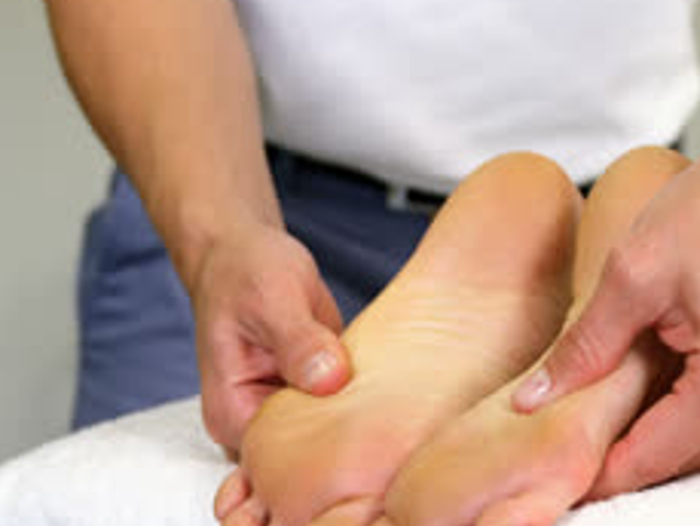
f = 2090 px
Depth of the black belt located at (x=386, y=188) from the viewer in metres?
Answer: 1.23 m.
